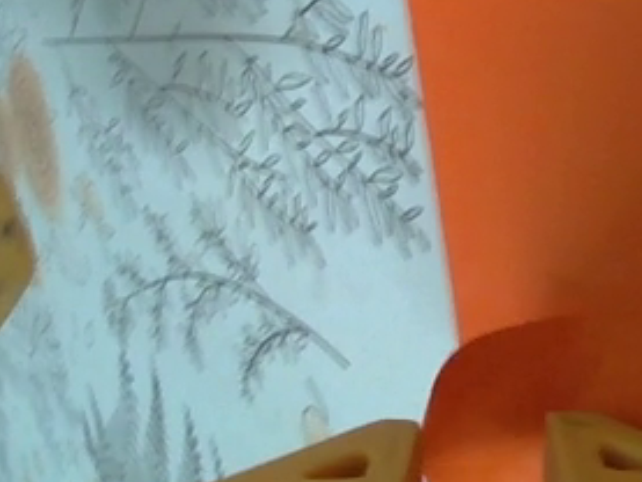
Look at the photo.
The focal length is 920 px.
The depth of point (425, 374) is 12.0 cm.
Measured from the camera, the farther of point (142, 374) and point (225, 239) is point (142, 374).
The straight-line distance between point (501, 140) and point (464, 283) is 2.0 cm.
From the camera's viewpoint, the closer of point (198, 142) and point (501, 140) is point (501, 140).
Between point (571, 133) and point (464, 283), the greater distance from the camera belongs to point (464, 283).
